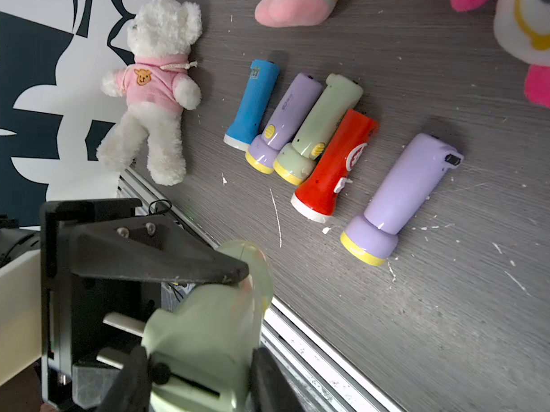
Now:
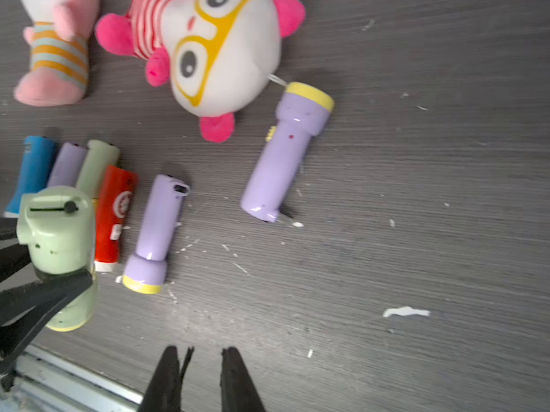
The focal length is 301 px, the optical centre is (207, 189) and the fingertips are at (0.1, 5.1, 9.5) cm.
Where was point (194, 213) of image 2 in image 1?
[456, 190]
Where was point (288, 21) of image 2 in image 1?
out of view
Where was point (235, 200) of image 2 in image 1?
[542, 193]
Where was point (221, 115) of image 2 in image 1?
out of view
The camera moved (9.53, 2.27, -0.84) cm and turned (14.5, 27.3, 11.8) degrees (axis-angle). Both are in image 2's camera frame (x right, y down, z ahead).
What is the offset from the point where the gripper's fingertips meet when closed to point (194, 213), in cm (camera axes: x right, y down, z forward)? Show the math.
In image 1: (456, 190)
Lens distortion: small
With the camera's turn undone = (456, 190) rotated by (-14.5, -27.3, -11.8) degrees = (278, 232)
Shift in x = 278 - 194 = 84 px
Pixels from centre = 278 - 207 = 71 px
Depth = (focal length · move right - pixels from centre · move ahead) / shift = (301 · 9.53 - 71 · (-0.84)) / 84 = (2868.53 - (-59.64)) / 84 = 2928.17 / 84 = 34.9 cm
Right of the camera ≈ -1.5 cm
Down from the camera ≈ 2.6 cm
From the fingertips = (right, down, depth) - fingertips = (-1.5, 2.6, 34.9) - (0.1, 5.1, 9.5) = (-1.6, -2.5, 25.4) cm
Would closing now pinch that exact spot? no
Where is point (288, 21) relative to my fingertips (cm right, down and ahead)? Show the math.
In image 1: out of view, so can't triangulate
Depth ≈ 26.9 cm
Right of the camera ≈ 7.3 cm
Down from the camera ≈ -14.0 cm
From the fingertips = (right, down, depth) - fingertips = (7.3, -14.0, 26.9) - (0.1, 5.1, 9.5) = (7.2, -19.1, 17.4) cm
Would closing now pinch that exact spot? no
